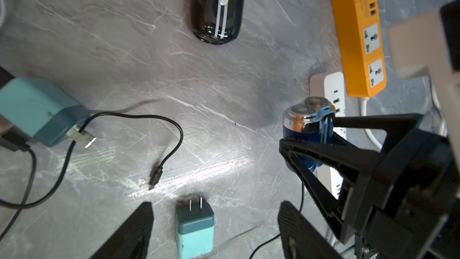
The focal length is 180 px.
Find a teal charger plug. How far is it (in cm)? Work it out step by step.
Pixel: (193, 218)
Edge pixels: (176, 235), (213, 233)
Size in pixels = sqrt((213 - 176)**2 + (235 - 233)**2) = 37 px
True size ~ 4.2 cm
Distance = focal length * true size / size in pixels = 180 * 4.2 / 37 = 20.4 cm
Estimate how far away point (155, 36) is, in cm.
18.1
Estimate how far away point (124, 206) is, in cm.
18.8
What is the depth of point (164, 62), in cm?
18.7
